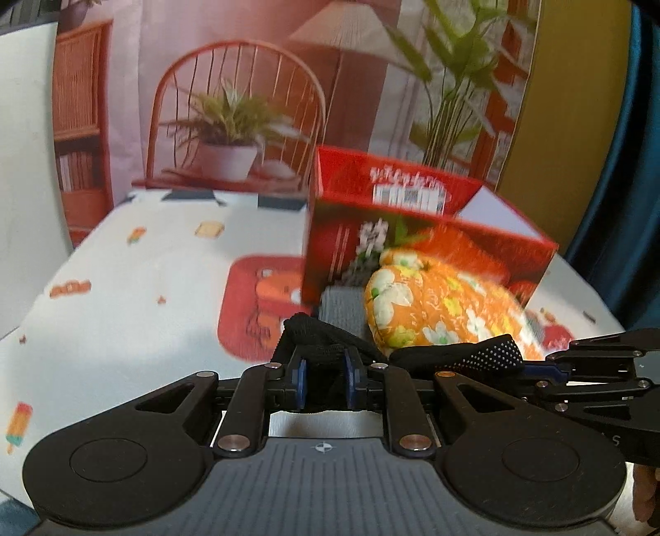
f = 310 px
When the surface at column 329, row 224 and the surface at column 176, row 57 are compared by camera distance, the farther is the surface at column 176, row 57.
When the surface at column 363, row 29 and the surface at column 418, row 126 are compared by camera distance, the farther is the surface at column 418, row 126.
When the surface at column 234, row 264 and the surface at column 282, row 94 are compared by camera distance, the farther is the surface at column 282, row 94.
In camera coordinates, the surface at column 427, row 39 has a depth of 526 mm.
